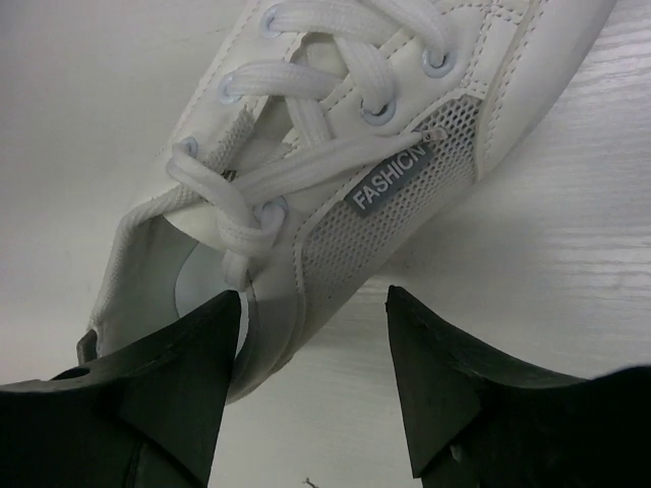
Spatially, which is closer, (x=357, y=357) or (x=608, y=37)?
(x=608, y=37)

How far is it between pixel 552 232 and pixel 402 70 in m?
0.09

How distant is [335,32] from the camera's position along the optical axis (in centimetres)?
11.1

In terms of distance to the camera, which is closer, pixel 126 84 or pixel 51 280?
pixel 126 84

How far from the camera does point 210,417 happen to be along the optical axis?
0.11 meters

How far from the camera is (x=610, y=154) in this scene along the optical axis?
0.14 metres

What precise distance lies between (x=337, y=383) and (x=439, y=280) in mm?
76

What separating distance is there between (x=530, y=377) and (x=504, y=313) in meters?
0.10

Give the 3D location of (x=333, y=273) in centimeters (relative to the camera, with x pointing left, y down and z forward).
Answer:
(-0.2, 0.8, 12.5)

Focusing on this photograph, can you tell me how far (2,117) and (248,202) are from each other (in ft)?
0.68

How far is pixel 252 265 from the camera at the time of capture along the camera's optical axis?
0.12 metres

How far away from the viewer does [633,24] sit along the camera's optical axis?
12.4 cm

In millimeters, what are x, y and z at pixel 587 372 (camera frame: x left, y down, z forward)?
(-103, 50, 158)

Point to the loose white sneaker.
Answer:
[346, 173]

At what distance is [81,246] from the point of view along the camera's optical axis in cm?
23.4

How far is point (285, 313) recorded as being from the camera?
0.12m

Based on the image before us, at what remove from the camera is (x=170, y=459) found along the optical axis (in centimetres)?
8.1

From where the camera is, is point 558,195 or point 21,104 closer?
point 558,195
